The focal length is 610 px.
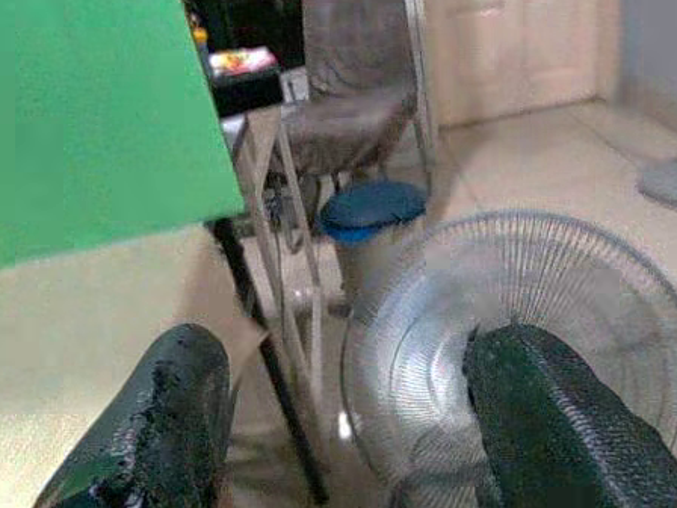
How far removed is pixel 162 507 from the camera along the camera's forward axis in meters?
0.06

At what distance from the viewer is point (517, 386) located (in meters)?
0.08

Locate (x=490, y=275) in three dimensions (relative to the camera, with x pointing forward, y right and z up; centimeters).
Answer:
(84.5, 20.6, -3.0)

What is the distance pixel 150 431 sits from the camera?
67 mm

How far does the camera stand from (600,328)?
2.609ft

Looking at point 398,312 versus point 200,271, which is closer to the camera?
point 200,271

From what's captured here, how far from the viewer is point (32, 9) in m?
0.47

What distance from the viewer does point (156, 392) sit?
0.07 meters

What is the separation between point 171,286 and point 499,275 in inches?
20.28

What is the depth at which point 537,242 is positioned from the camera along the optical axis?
2.689 ft

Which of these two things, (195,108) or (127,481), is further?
(195,108)

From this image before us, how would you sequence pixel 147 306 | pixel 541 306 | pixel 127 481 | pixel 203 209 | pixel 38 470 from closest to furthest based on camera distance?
pixel 127 481, pixel 38 470, pixel 147 306, pixel 203 209, pixel 541 306

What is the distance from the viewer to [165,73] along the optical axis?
19.31 inches

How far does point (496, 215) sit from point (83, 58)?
0.55 m

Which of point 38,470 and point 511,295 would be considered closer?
point 38,470

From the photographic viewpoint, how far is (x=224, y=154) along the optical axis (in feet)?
1.72

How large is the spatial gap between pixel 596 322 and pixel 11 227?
27.05 inches

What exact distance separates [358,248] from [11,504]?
1.12 meters

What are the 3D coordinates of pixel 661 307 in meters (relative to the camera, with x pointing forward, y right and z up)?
(0.771, 0.396, -0.067)

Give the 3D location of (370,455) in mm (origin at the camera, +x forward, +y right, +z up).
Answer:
(818, 44, -273)

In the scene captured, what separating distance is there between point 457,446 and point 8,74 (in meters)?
0.66

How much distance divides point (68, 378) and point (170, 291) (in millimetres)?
103

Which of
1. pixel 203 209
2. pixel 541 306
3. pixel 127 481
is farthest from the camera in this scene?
pixel 541 306
